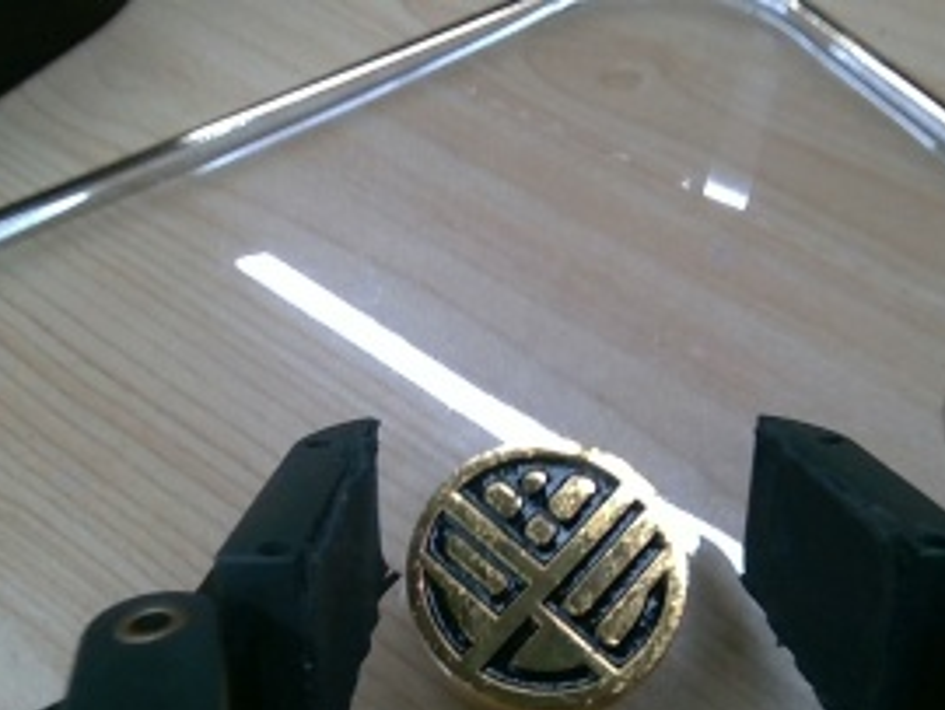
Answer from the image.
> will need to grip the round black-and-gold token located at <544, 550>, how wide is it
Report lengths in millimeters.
That'd be about 32 mm.
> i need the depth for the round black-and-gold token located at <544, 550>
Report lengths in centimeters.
Close to 8.8 cm.
